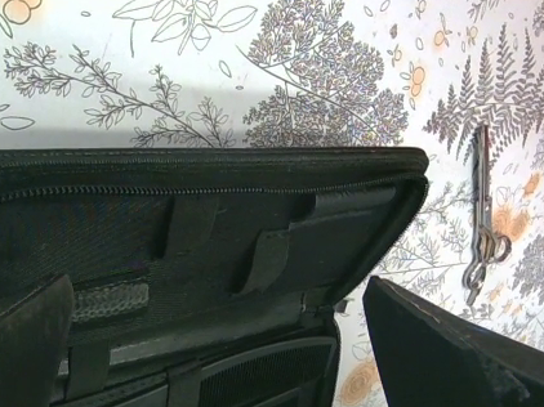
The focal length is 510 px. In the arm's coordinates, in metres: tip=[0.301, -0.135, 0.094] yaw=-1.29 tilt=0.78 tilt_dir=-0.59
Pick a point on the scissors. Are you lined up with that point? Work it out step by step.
Scissors: at (489, 245)
Spot straight below the gripper: (144, 238)
Offset right in the image: about 0.323 m
Offset up in the image: about -0.100 m
Image right, in the arm's axes = (cos(yaw), sin(yaw)) = (cos(-1.29), sin(-1.29)) = (0.277, -0.961)
Image up, in the arm's axes = (-sin(yaw), cos(yaw)) = (0.961, 0.277)
Move = offset right * image right + offset up * image up = 0.323 * (0.277, -0.961) + (-0.100) * (0.961, 0.277) = (-0.007, -0.338) m
Target = tip + move = (0.301, -0.135) + (-0.007, -0.338) = (0.294, -0.473) m
Length of the move = sqrt((-0.007)^2 + (-0.338)^2) = 0.338 m
Lined up (within 0.02 m)? 0.338 >= 0.02, so no
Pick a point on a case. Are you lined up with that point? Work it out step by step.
Case: at (212, 262)
Spot straight below the gripper: (144, 238)
Offset right in the image: about 0.034 m
Offset up in the image: about -0.023 m
Image right, in the arm's axes = (cos(yaw), sin(yaw)) = (cos(-1.29), sin(-1.29)) = (0.277, -0.961)
Image up, in the arm's axes = (-sin(yaw), cos(yaw)) = (0.961, 0.277)
Move = offset right * image right + offset up * image up = 0.034 * (0.277, -0.961) + (-0.023) * (0.961, 0.277) = (-0.013, -0.039) m
Target = tip + move = (0.301, -0.135) + (-0.013, -0.039) = (0.288, -0.174) m
Length of the move = sqrt((-0.013)^2 + (-0.039)^2) = 0.041 m
Lined up (within 0.02 m)? 0.041 >= 0.02, so no
